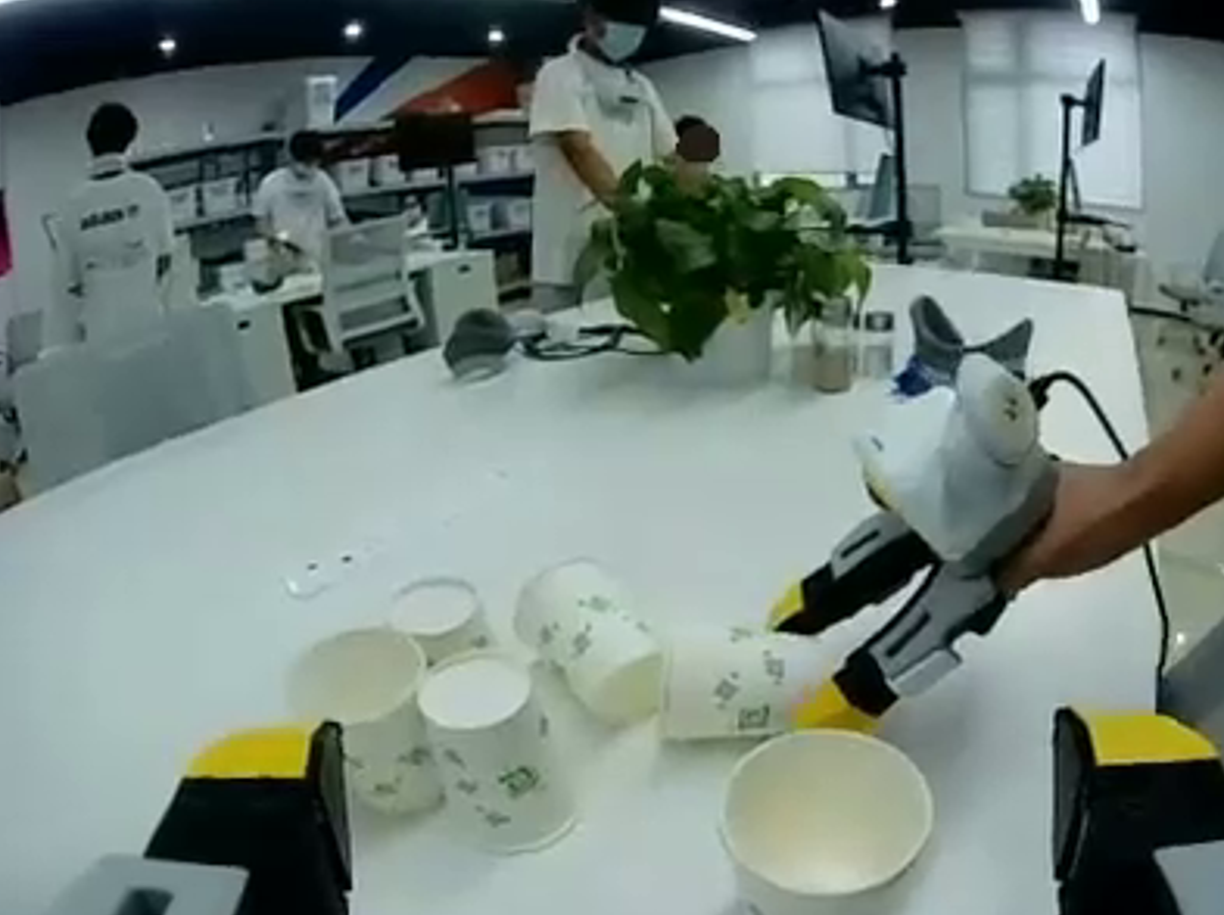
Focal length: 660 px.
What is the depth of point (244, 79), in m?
3.810
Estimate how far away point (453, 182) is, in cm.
390.4
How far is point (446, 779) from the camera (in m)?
0.251
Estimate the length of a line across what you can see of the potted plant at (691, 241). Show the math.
Physical size ≈ 30.0 cm
Edge pixels: (615, 204), (822, 307)
Apparent size = sqrt((822 - 615)^2 + (307 - 204)^2) = 231 px
